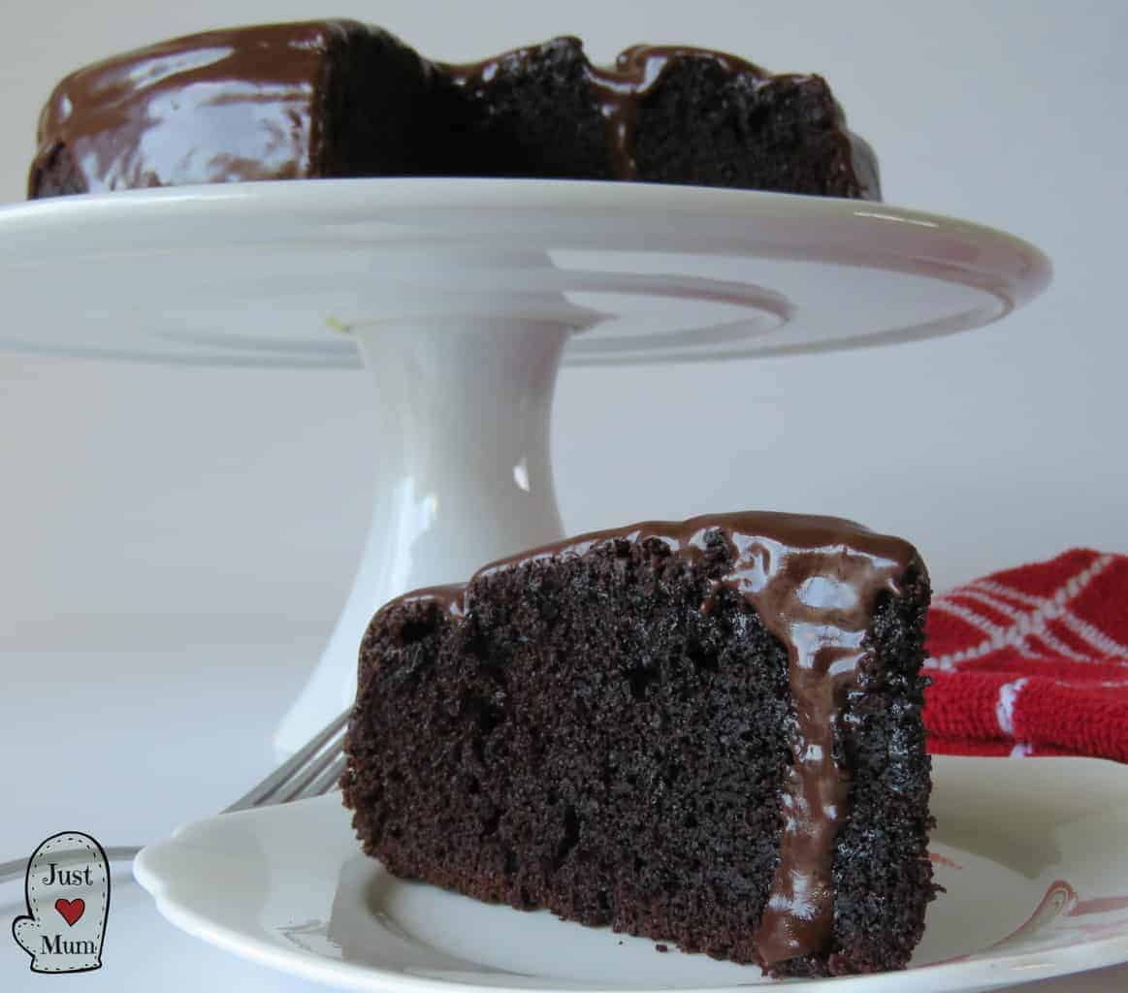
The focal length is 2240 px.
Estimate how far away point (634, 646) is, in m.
0.449
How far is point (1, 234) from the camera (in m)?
0.488
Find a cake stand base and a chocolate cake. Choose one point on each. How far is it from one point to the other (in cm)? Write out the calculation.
Cake stand base: pixel (444, 471), depth ≈ 60.1 cm
Chocolate cake: pixel (435, 115), depth ≈ 59.0 cm
Gap in the image plane ≈ 9.4 cm
Depth gap = 60.1 - 59.0 = 1.1 cm
Straight-line distance = sqrt(gap in the image plane^2 + depth gap^2) = sqrt(9.4^2 + 1.1^2) = 9.5 cm
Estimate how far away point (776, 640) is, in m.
0.422
